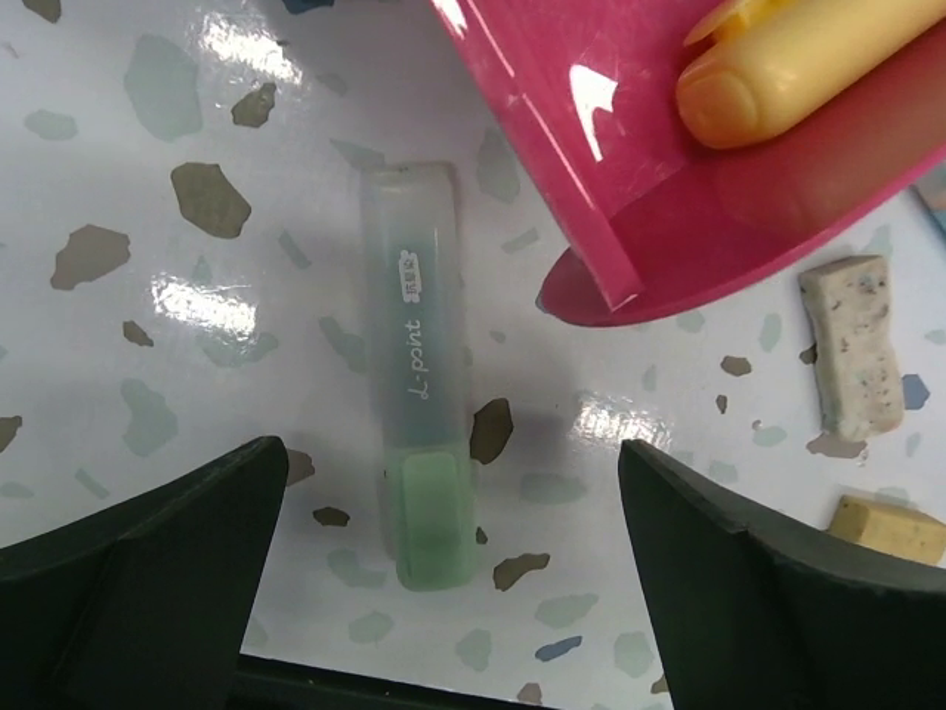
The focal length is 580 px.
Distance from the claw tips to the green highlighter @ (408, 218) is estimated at 2.4 in.
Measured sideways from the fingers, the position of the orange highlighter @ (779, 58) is 1.8 in right.
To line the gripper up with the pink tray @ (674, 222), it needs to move 1.3 in right.
